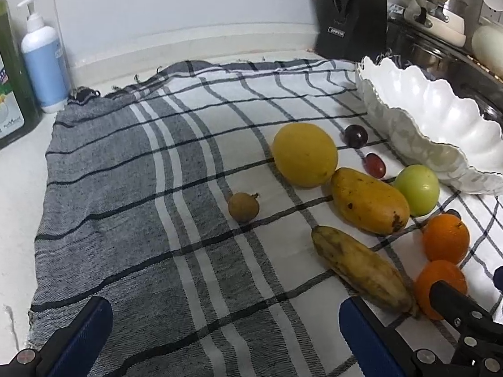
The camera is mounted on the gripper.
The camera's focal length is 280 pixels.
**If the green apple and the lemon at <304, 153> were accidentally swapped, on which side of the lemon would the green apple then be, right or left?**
Left

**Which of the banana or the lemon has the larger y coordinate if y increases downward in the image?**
The banana

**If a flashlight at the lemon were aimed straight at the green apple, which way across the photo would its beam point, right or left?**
Right

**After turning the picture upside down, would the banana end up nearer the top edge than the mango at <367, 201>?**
Yes

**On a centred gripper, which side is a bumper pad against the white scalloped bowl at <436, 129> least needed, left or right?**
Left

